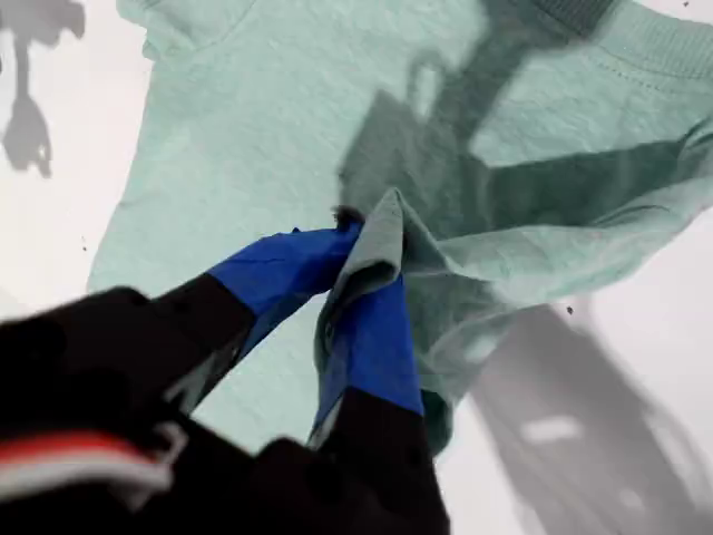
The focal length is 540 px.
The z-distance from the camera to the t-shirt at column 246, row 134 is 0.274 m.
The z-distance from the camera to the spot at pixel column 575, row 104 is 0.197 m.
The z-distance from the camera to the spot at pixel column 147, row 180 is 0.323 m.
The z-distance from the camera to the spot at pixel column 310, row 55 is 0.248 m.
The z-distance from the camera to the spot at pixel column 412, row 47 is 0.222 m.
